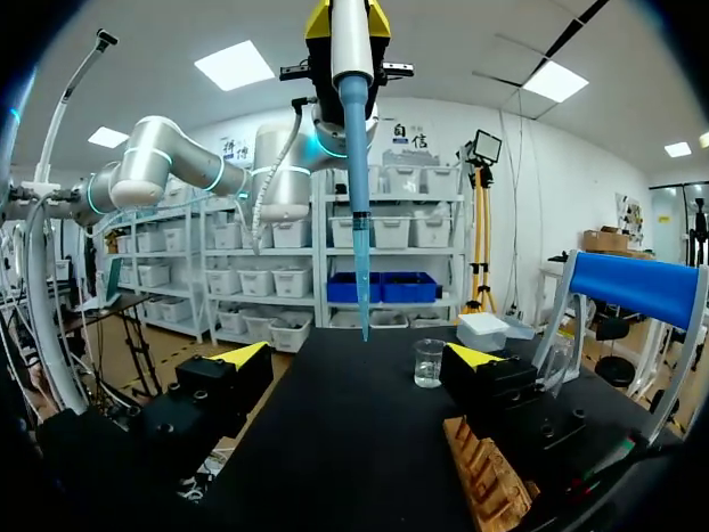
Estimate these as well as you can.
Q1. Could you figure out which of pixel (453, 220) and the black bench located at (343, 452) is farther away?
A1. pixel (453, 220)

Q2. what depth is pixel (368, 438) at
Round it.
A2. approx. 11 inches

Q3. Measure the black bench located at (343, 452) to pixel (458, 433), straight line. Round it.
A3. approx. 6 inches

